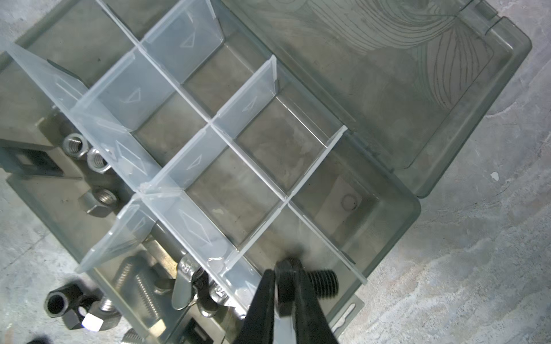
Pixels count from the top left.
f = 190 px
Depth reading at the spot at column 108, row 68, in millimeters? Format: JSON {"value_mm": 189}
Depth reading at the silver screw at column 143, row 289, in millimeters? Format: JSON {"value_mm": 150}
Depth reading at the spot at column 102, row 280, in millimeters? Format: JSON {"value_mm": 133}
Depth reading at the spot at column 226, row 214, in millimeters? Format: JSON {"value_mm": 180}
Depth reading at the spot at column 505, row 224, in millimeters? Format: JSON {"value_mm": 186}
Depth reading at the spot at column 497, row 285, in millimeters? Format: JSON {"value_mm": 181}
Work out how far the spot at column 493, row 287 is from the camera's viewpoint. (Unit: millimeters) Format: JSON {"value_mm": 181}
